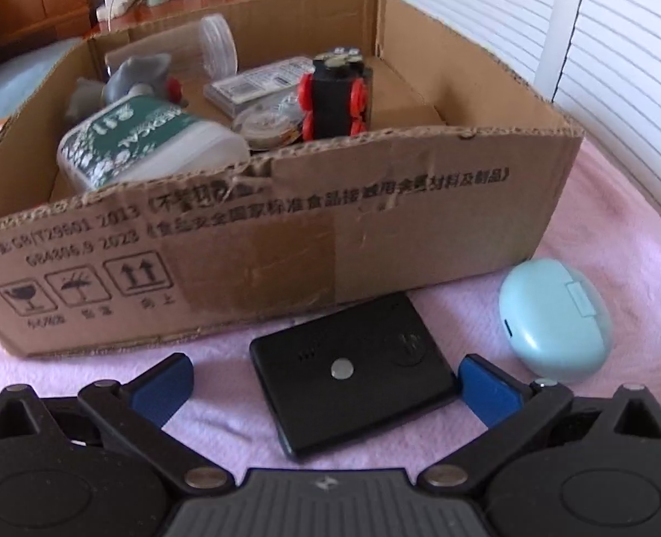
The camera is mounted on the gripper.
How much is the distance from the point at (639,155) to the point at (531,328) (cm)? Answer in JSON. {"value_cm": 41.6}
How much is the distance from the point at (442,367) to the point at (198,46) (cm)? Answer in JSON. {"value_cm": 26.3}
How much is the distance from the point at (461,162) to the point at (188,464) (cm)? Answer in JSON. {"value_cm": 11.0}
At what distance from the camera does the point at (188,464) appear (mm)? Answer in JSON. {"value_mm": 64}
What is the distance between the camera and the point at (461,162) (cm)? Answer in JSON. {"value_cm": 12.0}
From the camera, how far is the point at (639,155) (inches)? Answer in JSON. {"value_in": 14.9}
